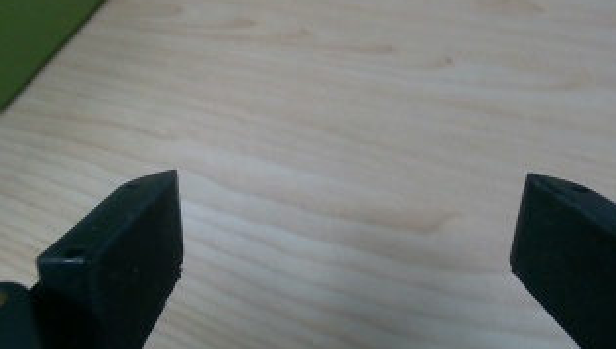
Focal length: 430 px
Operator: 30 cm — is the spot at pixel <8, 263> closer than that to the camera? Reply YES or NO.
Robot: YES
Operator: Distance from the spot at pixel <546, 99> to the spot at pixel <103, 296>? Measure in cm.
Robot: 22.4 cm
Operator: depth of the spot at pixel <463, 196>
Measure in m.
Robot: 0.188 m
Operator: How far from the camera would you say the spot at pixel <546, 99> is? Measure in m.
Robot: 0.218 m
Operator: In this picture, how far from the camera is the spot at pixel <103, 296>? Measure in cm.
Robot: 6.3 cm
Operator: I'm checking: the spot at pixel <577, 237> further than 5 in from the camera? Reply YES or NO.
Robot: NO
